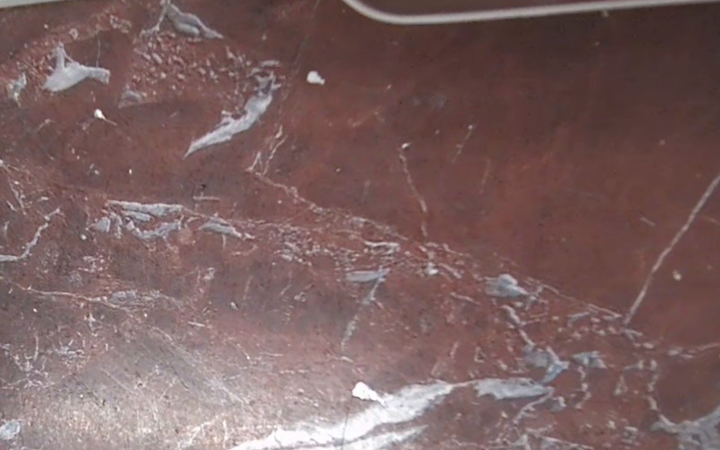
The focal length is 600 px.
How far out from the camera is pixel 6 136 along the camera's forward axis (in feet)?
0.68

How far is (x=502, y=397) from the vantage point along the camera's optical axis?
0.22m

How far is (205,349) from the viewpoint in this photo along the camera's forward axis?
0.714 feet

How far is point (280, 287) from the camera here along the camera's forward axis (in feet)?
0.70

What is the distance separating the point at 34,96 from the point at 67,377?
103 mm

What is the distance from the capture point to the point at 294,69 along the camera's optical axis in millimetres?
205

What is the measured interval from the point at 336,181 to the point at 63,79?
102 millimetres

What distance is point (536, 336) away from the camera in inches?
8.57

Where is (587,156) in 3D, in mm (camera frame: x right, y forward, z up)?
(61, 211, 16)

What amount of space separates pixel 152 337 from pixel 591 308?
144mm

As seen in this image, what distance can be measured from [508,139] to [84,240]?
0.474ft

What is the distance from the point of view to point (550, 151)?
21.0 centimetres

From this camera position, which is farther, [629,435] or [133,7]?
[629,435]

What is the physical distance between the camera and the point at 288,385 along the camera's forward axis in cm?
22.0

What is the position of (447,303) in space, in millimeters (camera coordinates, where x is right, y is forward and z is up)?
(26, 216, -25)
